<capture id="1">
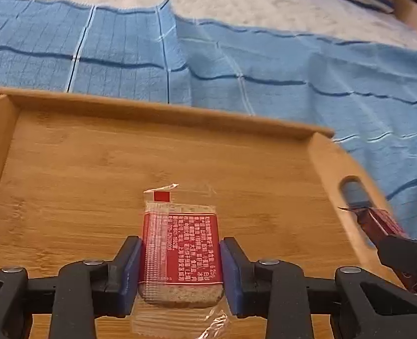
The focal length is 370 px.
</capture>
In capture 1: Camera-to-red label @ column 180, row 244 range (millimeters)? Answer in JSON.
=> {"answer_mm": 148}
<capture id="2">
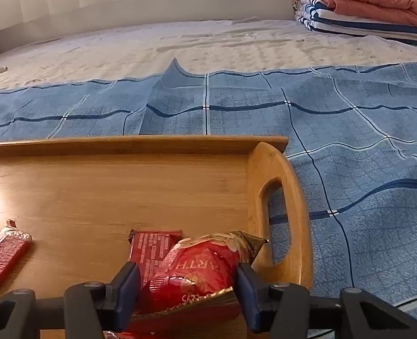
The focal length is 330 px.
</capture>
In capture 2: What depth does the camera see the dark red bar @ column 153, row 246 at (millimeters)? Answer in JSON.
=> {"answer_mm": 200}
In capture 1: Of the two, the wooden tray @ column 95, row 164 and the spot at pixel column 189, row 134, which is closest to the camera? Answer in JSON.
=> {"answer": "wooden tray @ column 95, row 164"}
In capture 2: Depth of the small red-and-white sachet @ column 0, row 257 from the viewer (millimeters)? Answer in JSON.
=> {"answer_mm": 202}
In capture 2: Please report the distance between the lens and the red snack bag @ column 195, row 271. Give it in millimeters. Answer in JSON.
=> {"answer_mm": 126}
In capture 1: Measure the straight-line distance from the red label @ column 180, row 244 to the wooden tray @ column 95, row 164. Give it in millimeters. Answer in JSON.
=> {"answer_mm": 171}
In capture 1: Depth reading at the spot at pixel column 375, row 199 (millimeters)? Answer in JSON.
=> {"answer_mm": 326}
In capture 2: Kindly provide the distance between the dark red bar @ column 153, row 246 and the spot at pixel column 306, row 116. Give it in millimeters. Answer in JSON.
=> {"answer_mm": 298}
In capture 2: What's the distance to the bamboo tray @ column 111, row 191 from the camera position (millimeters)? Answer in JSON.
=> {"answer_mm": 283}
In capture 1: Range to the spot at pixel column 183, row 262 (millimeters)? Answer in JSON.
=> {"answer_mm": 142}
